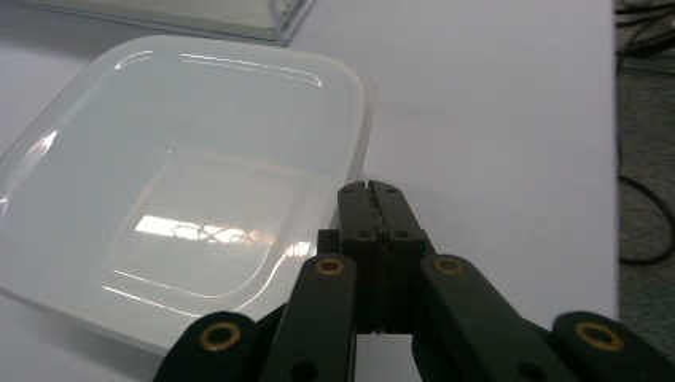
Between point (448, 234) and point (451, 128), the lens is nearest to point (448, 234).
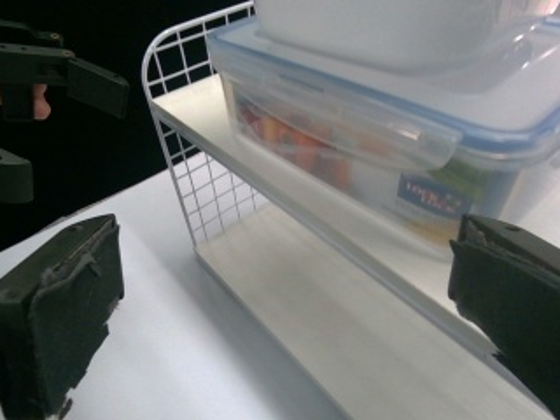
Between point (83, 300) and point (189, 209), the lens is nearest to point (83, 300).
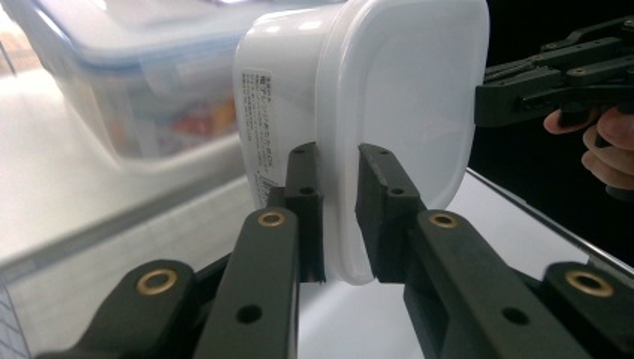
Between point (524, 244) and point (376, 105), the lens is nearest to point (376, 105).
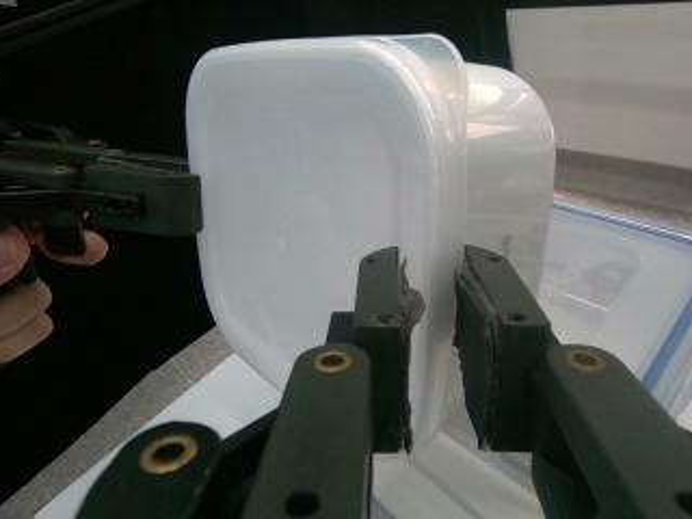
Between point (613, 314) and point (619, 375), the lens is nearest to point (619, 375).
